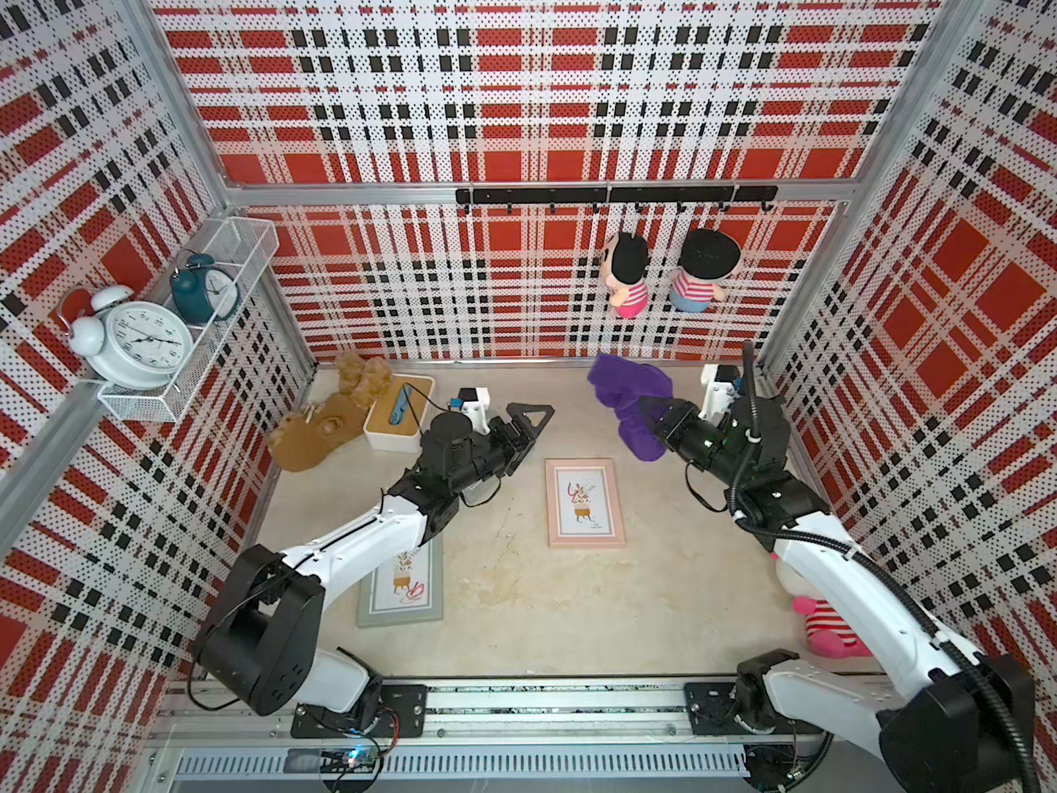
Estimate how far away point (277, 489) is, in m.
1.019
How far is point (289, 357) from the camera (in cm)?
119.9
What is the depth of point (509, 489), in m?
1.004
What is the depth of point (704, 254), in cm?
94.6
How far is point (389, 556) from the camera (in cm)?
57.0
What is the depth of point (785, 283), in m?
1.106
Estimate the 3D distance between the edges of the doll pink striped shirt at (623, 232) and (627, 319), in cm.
17.5
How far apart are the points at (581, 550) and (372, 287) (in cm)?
73.8
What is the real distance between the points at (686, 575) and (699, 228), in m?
0.691
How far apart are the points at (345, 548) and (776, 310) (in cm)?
109.7
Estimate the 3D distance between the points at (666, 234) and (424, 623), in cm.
89.5
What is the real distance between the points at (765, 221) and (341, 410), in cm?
97.0
